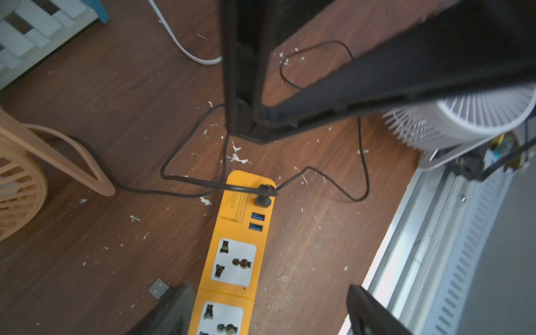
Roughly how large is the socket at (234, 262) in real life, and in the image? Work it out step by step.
Actual size ≈ 3.5 cm
Opposite edges: (215, 258), (253, 266)
Size in pixels = √((253 − 215)² + (266 − 258)²) = 39 px
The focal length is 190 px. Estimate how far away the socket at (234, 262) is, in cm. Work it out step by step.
Distance = focal length × actual size / size in pixels = 190 × 3.5 / 39 = 17.1 cm
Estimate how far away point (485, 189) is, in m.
0.286
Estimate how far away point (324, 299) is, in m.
0.208
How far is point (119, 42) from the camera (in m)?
0.252
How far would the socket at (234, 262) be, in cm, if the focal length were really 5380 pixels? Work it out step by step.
Distance = focal length × actual size / size in pixels = 5380 × 3.5 / 39 = 482.8 cm
